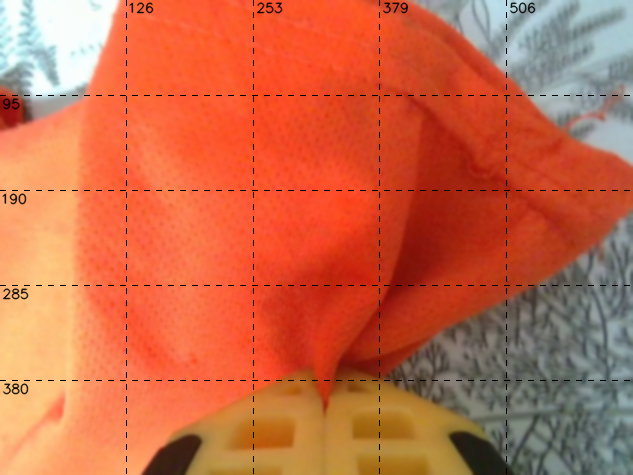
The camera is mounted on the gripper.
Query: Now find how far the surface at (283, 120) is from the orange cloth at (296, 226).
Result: Roughly 0.8 inches.
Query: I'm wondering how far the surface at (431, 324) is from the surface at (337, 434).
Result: About 1.3 inches apart.
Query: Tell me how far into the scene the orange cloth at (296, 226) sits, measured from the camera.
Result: Roughly 3.2 inches.
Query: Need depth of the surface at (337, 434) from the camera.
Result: Roughly 2.5 inches from the viewpoint.
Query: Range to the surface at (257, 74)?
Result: Roughly 2.9 inches from the viewpoint.
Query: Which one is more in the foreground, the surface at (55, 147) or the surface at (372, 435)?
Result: That's the surface at (372, 435).
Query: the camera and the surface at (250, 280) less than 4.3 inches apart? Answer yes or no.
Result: yes
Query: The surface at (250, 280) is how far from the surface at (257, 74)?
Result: Just about 1.6 inches.
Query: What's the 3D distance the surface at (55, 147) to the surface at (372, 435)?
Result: approx 4.2 inches
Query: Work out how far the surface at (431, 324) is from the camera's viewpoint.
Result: I'd say 3.3 inches.
